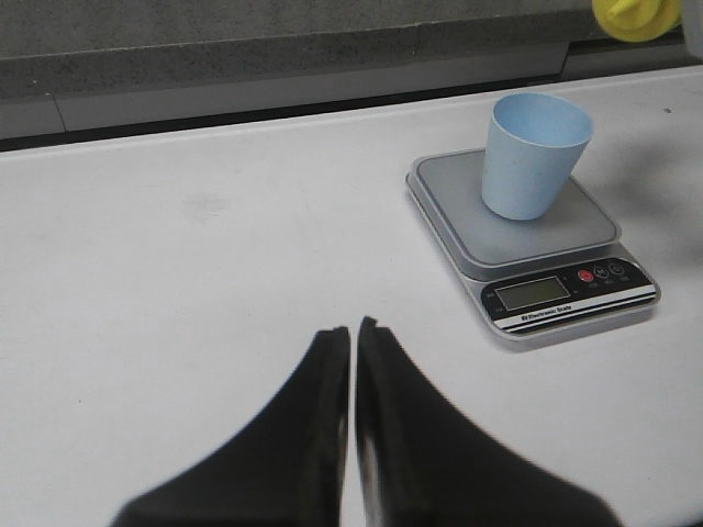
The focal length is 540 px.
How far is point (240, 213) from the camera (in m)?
0.495
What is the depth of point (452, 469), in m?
0.066
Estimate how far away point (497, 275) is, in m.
0.419
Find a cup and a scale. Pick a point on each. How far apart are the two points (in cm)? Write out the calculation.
Cup: at (540, 132), depth: about 44.1 cm
Scale: at (557, 271), depth: about 43.0 cm
Gap across the image: about 11.3 cm
Depth gap = 44.1 - 43.0 = 1.1 cm
Distance = sqrt(gap across the image^2 + depth gap^2) = sqrt(11.3^2 + 1.1^2) = 11.4 cm
